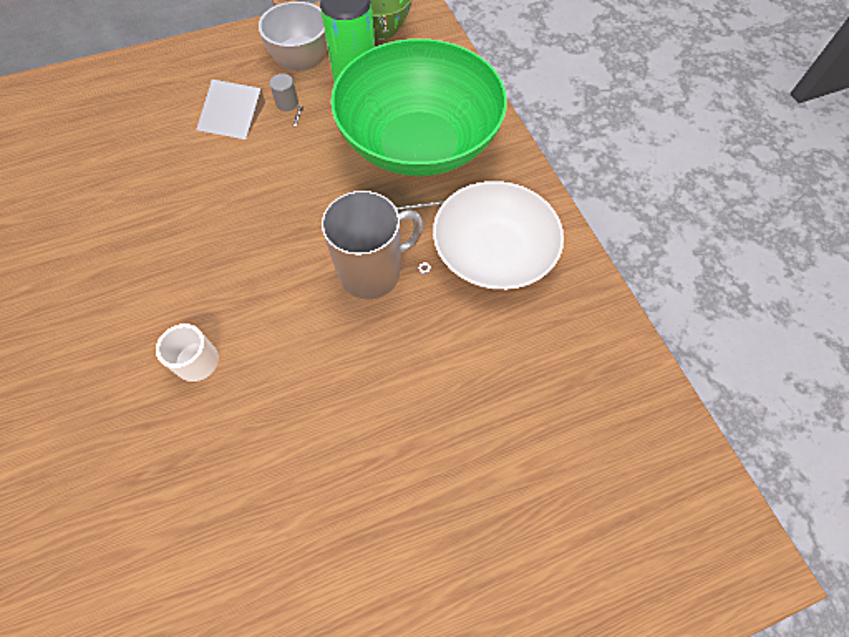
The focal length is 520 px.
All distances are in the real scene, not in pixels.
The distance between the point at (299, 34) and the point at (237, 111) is 0.188 meters.
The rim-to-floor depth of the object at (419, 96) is 0.073 meters.
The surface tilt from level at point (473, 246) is 0°.
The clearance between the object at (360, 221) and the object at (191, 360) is 0.156 meters.
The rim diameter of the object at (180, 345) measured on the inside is 0.042 meters.
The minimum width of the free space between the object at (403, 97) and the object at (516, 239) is 0.026 meters.
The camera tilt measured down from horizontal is 64°.
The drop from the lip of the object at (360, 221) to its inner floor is 0.100 meters.
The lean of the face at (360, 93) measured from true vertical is 36°.
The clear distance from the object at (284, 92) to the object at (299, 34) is 0.042 meters.
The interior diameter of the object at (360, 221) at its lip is 0.077 meters.
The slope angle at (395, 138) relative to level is 0°.
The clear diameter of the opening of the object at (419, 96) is 0.215 meters.
